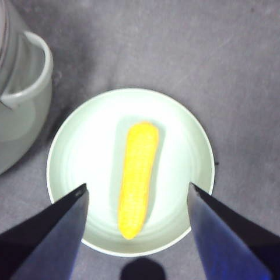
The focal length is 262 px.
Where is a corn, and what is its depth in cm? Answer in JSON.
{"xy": [137, 175], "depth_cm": 29.9}
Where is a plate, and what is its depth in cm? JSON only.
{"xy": [76, 157], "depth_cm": 33.9}
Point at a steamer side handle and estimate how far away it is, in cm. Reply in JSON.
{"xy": [48, 63], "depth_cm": 24.5}
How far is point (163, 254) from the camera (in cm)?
31.4
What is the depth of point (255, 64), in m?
0.381
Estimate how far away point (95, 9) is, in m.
0.413
